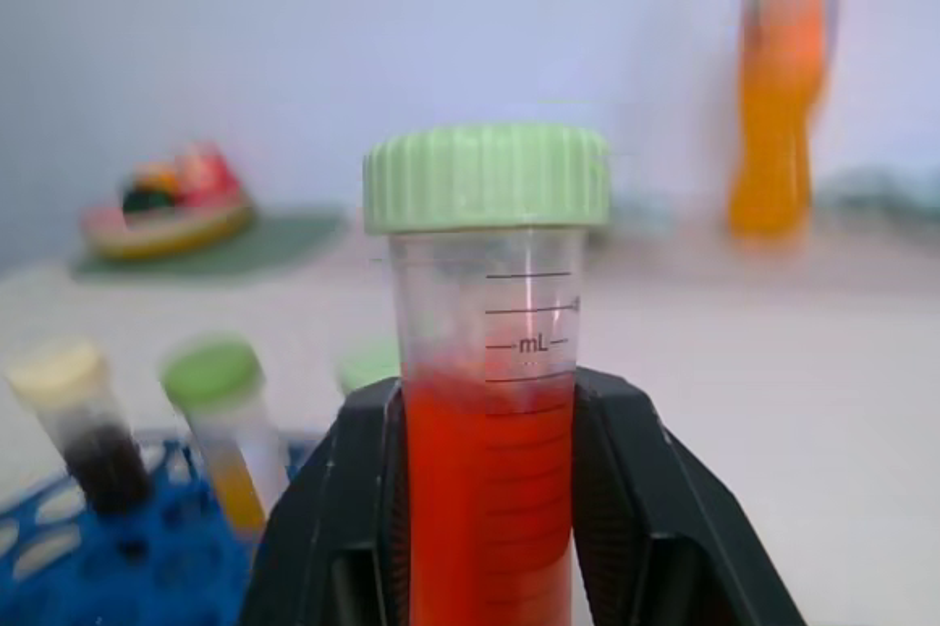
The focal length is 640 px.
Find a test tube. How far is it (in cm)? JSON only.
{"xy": [62, 380], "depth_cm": 23.3}
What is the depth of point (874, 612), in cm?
23.3
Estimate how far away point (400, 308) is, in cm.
8.9
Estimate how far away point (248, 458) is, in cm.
23.3
